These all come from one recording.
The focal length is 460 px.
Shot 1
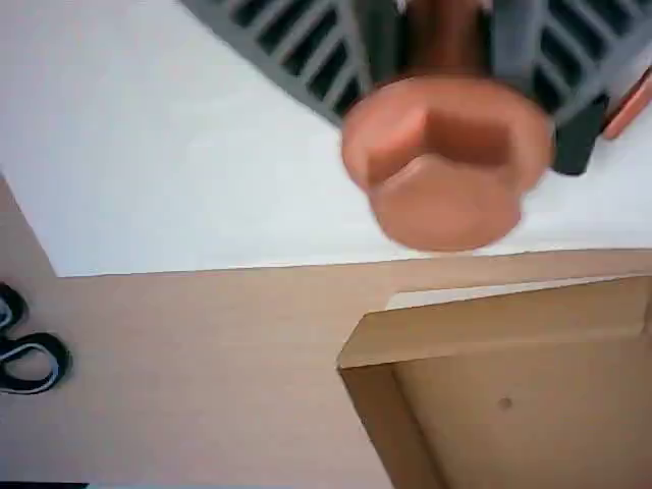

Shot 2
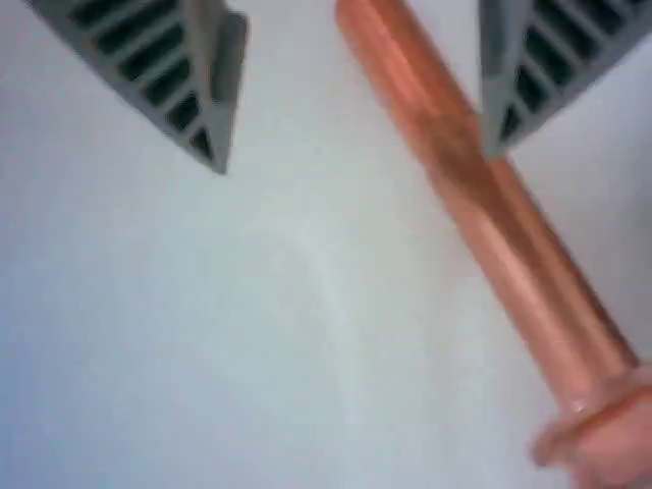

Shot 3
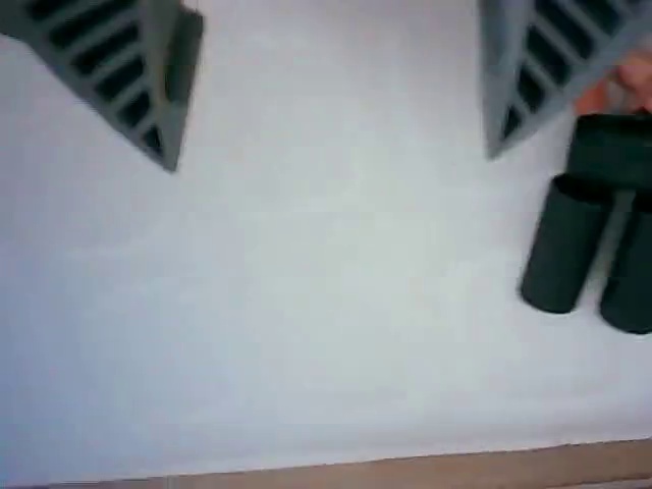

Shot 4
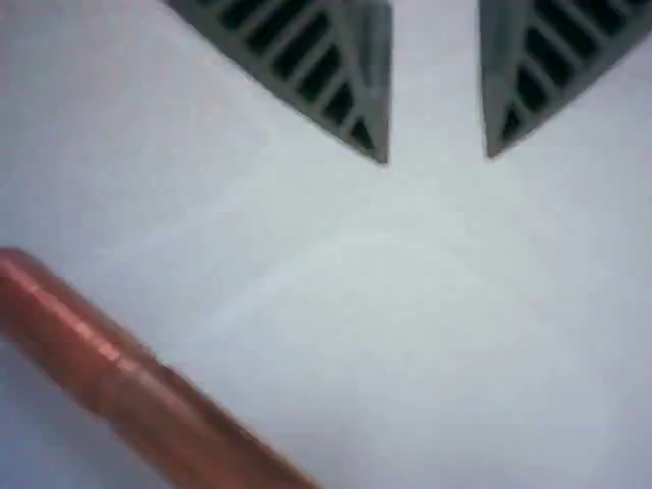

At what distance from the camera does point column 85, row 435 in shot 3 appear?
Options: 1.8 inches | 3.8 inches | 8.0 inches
8.0 inches
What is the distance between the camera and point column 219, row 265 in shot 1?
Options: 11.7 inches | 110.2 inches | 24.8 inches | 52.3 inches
11.7 inches
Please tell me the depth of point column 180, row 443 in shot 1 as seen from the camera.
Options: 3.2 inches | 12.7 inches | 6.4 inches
12.7 inches
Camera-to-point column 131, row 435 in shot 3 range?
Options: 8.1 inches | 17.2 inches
8.1 inches
